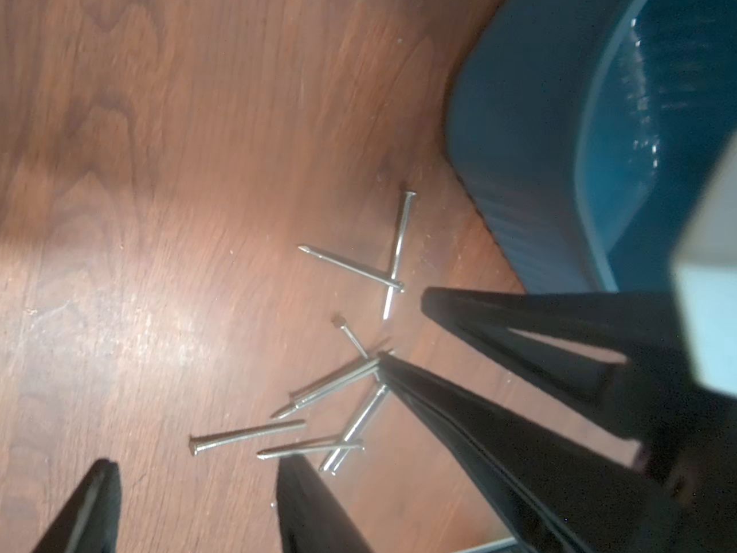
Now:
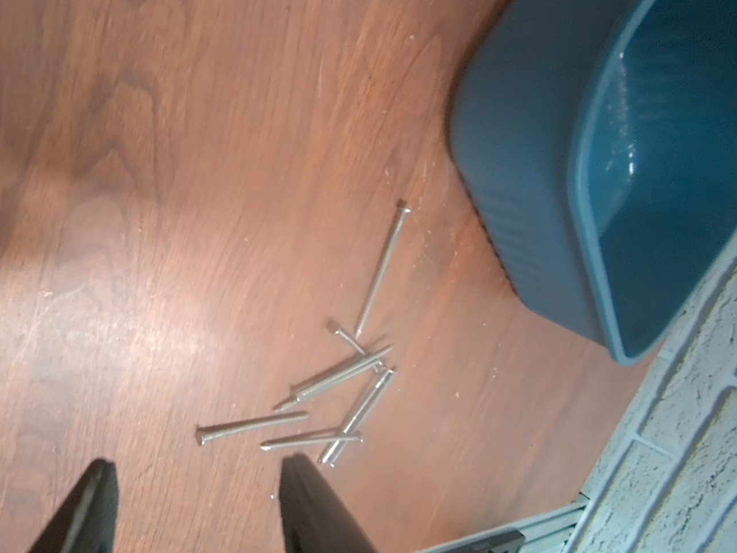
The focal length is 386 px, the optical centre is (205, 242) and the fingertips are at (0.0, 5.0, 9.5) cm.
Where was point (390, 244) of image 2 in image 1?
[386, 251]
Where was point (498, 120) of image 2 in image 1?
[492, 122]
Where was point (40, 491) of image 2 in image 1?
[35, 501]
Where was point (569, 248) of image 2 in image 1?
[574, 252]
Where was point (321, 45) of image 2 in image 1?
[302, 55]
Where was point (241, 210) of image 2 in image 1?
[225, 224]
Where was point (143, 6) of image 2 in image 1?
[113, 30]
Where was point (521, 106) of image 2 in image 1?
[514, 107]
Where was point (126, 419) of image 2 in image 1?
[117, 430]
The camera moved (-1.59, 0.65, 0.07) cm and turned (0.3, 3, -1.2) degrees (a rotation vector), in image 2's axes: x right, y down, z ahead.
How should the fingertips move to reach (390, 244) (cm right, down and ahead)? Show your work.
Match in image 1: (386, 251)
Lens distortion: small
Corrected for the turn = (386, 251) rotated by (-0.3, -3, 1.2) degrees = (362, 256)
Parallax in x = 362 − 390 = -28 px
Pixels from centre = 362 − 205 = 157 px
Depth = (focal length × move right − pixels from centre × move ahead) / parallax = (386 × (-1.59) − 157 × 0.07) / (-28) = (-613.74 − 10.99) / (-28) = -624.73 / (-28) = 22.3 cm
Right of the camera = (x − centre x) × depth / focal length = (390 − 205) × 22.3 / 386 = 10.7 cm
Down from the camera = (y − centre y) × depth / focal length = (244 − 242) × 22.3 / 386 = 0.1 cm
From the fingertips = (right, down, depth) − fingertips = (10.7, 0.1, 22.3) − (0.0, 5.0, 9.5) = (10.7, -4.9, 12.8) cm
Between the fingers? no
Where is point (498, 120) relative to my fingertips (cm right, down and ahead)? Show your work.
Match in image 1: (492, 122)
Lens distortion: small
Corrected for the turn = (492, 122) rotated by (-0.3, -3, 1.2) degrees = (464, 134)
Parallax in x = 464 − 498 = -34 px
Pixels from centre = 464 − 205 = 259 px
Depth = (focal length × move right − pixels from centre × move ahead) / parallax = (386 × (-1.59) − 259 × 0.07) / (-34) = (-613.74 − 18.13) / (-34) = -631.87 / (-34) = 18.6 cm
Right of the camera ≈ 14.2 cm
Down from the camera ≈ -5.5 cm
From the fingertips = (right, down, depth) − fingertips = (14.2, -5.5, 18.6) − (0.0, 5.0, 9.5) = (14.2, -10.5, 9.1) cm
Between the fingers? no
